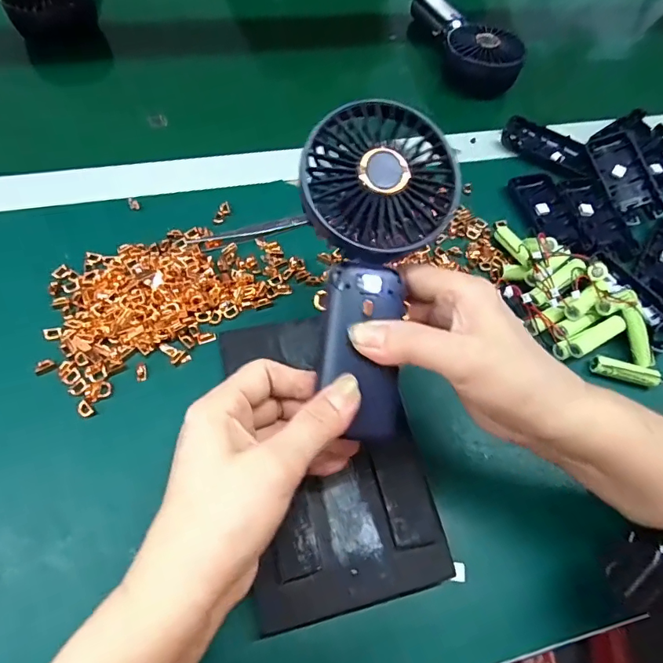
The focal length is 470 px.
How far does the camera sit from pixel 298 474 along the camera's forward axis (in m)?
0.201

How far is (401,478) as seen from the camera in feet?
0.962

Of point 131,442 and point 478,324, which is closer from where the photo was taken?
point 478,324

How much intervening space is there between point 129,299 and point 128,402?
78 millimetres

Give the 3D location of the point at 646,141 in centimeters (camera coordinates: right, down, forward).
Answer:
(33.5, -20.3, 49.3)

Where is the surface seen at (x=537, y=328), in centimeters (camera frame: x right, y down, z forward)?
(16.7, -0.3, 37.9)

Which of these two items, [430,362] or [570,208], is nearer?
[430,362]

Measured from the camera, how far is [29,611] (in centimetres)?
26.3

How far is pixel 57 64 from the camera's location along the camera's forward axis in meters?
0.549

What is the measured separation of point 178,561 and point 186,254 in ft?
0.841

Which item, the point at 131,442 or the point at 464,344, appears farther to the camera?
the point at 131,442

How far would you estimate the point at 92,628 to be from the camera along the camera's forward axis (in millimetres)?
187

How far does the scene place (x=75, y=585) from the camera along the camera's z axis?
0.892 ft

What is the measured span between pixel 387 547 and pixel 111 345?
234 mm

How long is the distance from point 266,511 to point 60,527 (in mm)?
174

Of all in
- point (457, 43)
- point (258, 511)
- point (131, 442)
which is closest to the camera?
point (258, 511)

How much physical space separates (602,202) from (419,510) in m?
0.362

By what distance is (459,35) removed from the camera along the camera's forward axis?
1.733 ft

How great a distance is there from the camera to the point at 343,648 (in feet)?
0.975

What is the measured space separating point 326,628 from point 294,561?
72 mm

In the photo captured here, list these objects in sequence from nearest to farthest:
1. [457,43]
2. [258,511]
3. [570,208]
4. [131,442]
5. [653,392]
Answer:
[258,511]
[131,442]
[653,392]
[570,208]
[457,43]

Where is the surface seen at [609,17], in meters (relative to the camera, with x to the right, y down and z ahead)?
(0.807, -0.912, 1.337)

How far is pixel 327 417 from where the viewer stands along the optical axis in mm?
222
